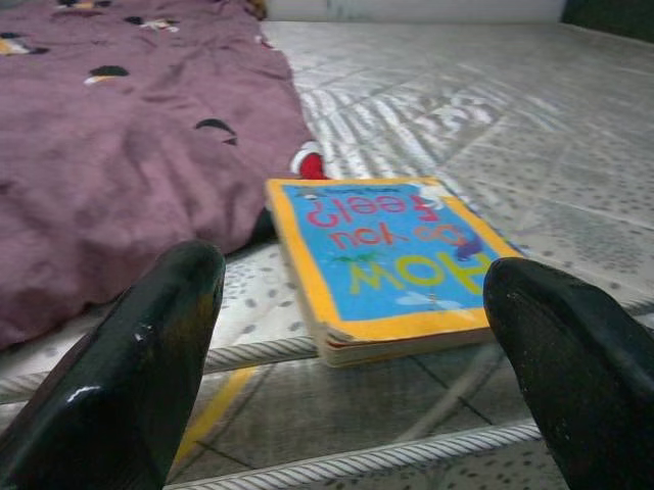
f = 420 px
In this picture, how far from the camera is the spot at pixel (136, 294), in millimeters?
72 mm
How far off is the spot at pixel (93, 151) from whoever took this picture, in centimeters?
25.3 cm
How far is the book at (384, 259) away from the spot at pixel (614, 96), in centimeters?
67.0 cm
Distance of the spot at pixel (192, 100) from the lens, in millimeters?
491 mm
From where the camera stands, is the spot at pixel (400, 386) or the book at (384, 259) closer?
The spot at pixel (400, 386)
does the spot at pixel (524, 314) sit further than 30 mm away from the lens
Yes
